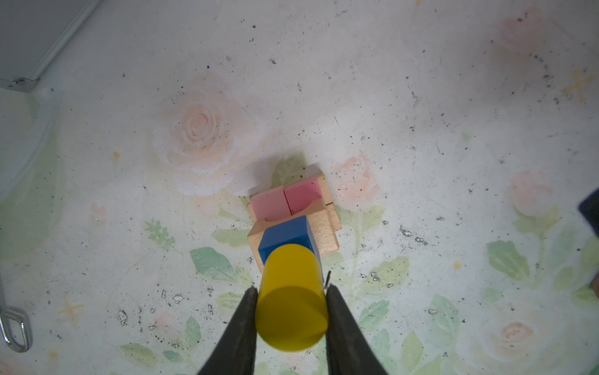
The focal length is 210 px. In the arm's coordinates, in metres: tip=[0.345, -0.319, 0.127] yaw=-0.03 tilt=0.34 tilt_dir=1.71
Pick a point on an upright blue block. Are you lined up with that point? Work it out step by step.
Upright blue block: at (285, 237)
Spot straight below the gripper: (290, 302)
Error right in the picture ≈ -0.004 m
Error up in the picture ≈ 0.018 m
Picture right, in the arm's axes = (cos(yaw), sin(yaw)) = (cos(-0.03), sin(-0.03)) = (1.000, -0.030)
Picture up, in the arm's axes = (-sin(yaw), cos(yaw)) = (0.030, 1.000)
Move = error right × picture right + error up × picture up = -0.004 × (1.000, -0.030) + 0.018 × (0.030, 1.000) = (-0.003, 0.018) m
New position = tip + move = (0.345, -0.319) + (-0.003, 0.018) = (0.342, -0.301) m
Length of the move = √((-0.003)² + 0.018²) = 0.018 m
Lined up (within 0.02 m)? 0.018 < 0.02, so yes
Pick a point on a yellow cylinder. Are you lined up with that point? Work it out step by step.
Yellow cylinder: at (291, 311)
Spot straight below the gripper: (290, 302)
Error right in the picture ≈ 0.002 m
Error up in the picture ≈ 0.006 m (measured in the arm's xy plane; from this camera angle, the point appears below the landing spot)
Picture right, in the arm's axes = (cos(yaw), sin(yaw)) = (cos(-0.03), sin(-0.03)) = (1.000, -0.030)
Picture up, in the arm's axes = (-sin(yaw), cos(yaw)) = (0.030, 1.000)
Move = error right × picture right + error up × picture up = 0.002 × (1.000, -0.030) + 0.006 × (0.030, 1.000) = (0.002, 0.006) m
New position = tip + move = (0.345, -0.319) + (0.002, 0.006) = (0.347, -0.313) m
Length of the move = √(0.002² + 0.006²) = 0.006 m
Lined up (within 0.02 m)? 0.006 < 0.02, so yes
